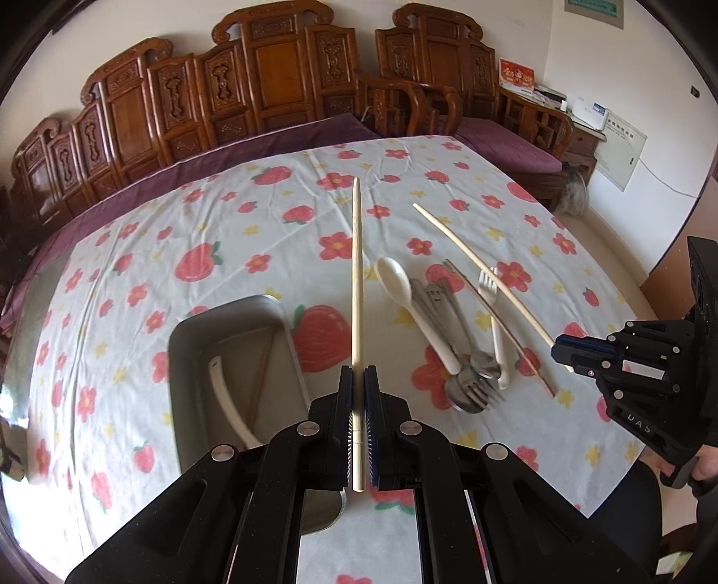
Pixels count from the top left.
- the point at column 494, row 307 or the point at column 163, row 397 in front: point at column 163, row 397
- the point at column 552, row 405 or the point at column 455, row 464 in front: point at column 455, row 464
- the point at column 164, row 357 or the point at column 225, row 249 in front: point at column 164, row 357
- the point at column 297, row 308 depth (from camera) (m): 0.305
- the point at column 552, row 405 to the point at column 455, row 464 dist (m): 0.255
